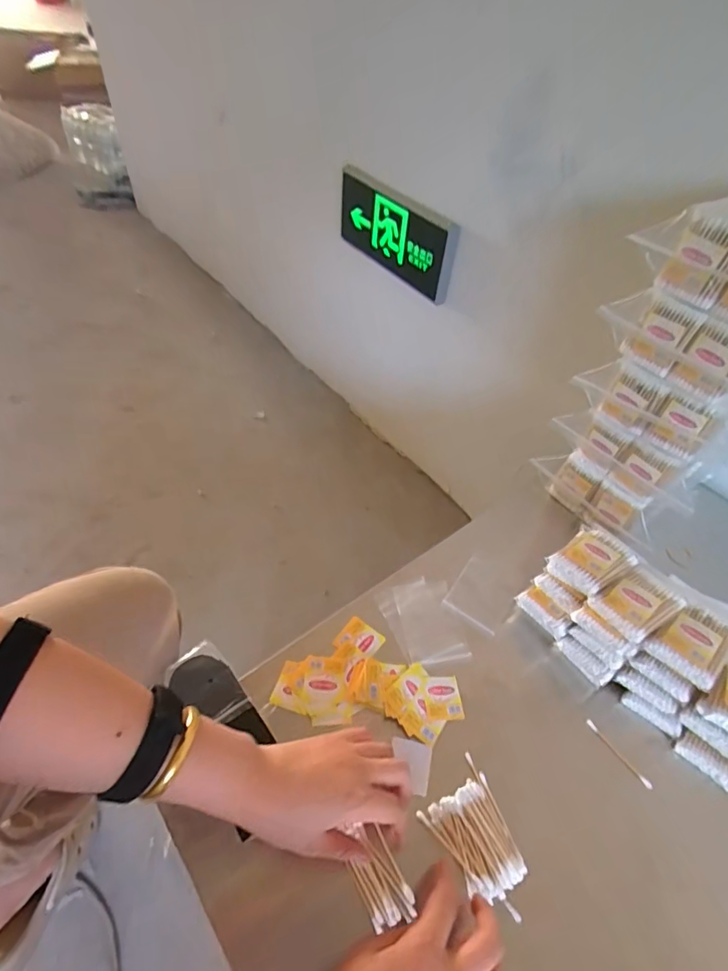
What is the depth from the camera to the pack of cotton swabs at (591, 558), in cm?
52.8
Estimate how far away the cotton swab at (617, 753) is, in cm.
48.6
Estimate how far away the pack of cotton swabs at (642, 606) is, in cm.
49.2
